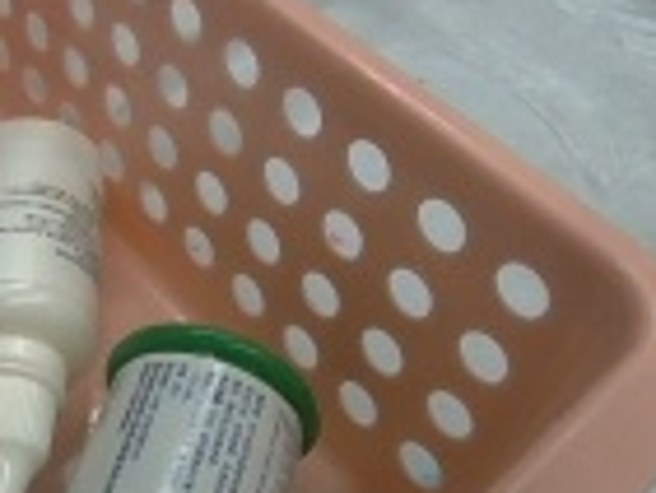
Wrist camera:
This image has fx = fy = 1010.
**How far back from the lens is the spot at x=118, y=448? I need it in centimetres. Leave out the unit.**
15.9

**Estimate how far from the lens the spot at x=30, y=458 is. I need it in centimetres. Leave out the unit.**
16.9

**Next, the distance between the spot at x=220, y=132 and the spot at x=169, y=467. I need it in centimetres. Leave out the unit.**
6.3

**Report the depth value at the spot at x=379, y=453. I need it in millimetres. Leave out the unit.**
192

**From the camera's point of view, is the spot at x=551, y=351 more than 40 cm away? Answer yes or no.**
No

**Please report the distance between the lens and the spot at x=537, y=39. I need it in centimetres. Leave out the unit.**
31.3

